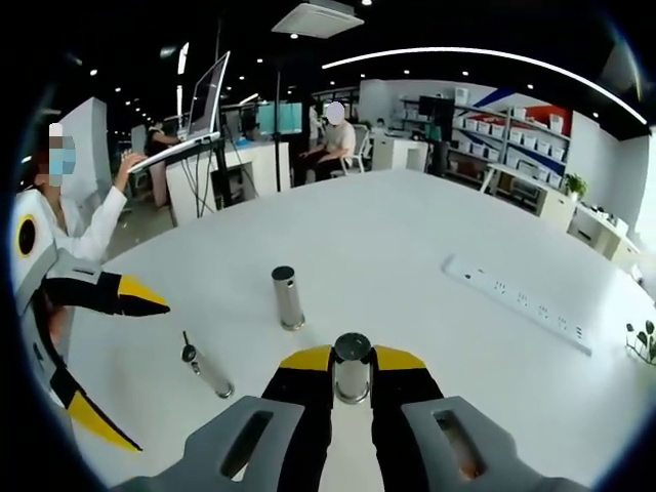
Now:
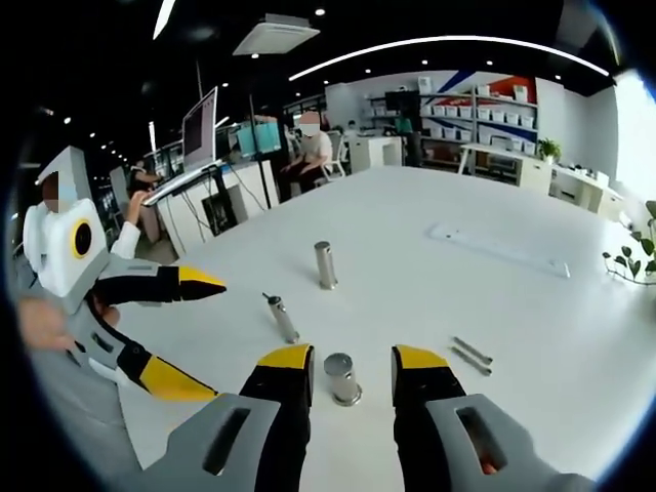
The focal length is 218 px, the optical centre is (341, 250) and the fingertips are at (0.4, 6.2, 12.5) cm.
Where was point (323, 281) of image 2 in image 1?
[285, 320]
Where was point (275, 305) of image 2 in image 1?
[190, 362]
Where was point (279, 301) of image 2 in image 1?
[193, 358]
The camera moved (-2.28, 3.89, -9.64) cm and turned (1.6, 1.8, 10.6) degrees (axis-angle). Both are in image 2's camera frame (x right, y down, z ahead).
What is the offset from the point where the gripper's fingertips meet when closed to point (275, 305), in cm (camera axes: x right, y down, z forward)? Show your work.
In image 1: (190, 362)
Lens distortion: too large to triangulate
Depth ≈ 18.9 cm
Right of the camera ≈ -6.1 cm
Down from the camera ≈ 5.1 cm
Offset = (right, down, depth) - fingertips = (-6.1, 5.1, 18.9) - (0.4, 6.2, 12.5) = (-6.5, -1.1, 6.4) cm
Between the fingers? no
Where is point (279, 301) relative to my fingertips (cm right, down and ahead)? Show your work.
In image 1: (193, 358)
Lens distortion: too large to triangulate
Depth ≈ 19.1 cm
Right of the camera ≈ -5.8 cm
Down from the camera ≈ 4.7 cm
Offset = (right, down, depth) - fingertips = (-5.8, 4.7, 19.1) - (0.4, 6.2, 12.5) = (-6.2, -1.5, 6.6) cm
Between the fingers? no
